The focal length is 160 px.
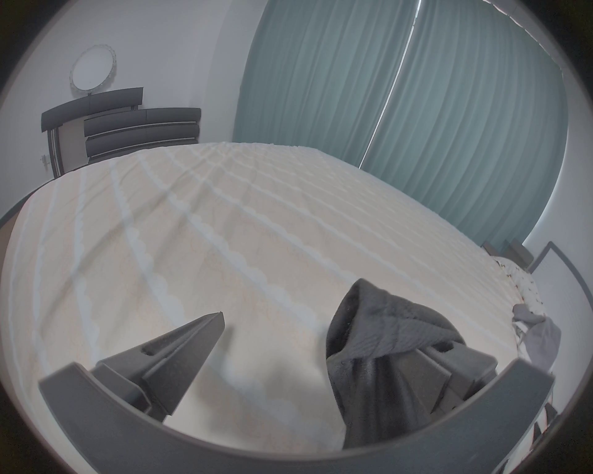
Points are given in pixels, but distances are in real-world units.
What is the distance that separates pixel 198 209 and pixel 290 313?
185 millimetres

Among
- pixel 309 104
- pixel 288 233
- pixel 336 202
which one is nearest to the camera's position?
pixel 288 233

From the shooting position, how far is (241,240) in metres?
0.186

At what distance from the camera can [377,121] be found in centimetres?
101.7

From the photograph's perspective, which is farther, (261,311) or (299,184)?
(299,184)

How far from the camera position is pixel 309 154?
806 millimetres

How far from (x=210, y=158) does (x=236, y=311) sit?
0.408 meters

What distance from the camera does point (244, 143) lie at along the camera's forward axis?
60.6 centimetres

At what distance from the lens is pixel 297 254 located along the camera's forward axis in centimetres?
19.6

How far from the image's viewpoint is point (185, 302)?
0.112 meters

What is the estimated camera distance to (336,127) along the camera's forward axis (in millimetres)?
1213

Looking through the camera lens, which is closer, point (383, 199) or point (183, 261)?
point (183, 261)

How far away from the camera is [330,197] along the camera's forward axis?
1.218ft

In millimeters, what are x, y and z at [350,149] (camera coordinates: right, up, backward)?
(469, 754, -1237)

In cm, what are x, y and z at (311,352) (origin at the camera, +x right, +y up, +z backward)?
(1.3, -9.4, -11.2)

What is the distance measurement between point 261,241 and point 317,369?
14.6cm

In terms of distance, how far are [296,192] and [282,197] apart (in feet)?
0.175

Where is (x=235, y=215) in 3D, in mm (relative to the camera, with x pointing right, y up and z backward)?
(-85, 30, -219)

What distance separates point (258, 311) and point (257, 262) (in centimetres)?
5.6

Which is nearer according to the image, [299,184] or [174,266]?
[174,266]

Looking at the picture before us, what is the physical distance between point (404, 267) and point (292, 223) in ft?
0.673

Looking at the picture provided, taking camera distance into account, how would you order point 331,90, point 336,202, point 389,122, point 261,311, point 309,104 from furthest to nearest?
1. point 309,104
2. point 331,90
3. point 389,122
4. point 336,202
5. point 261,311

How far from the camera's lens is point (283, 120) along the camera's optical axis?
56.27 inches
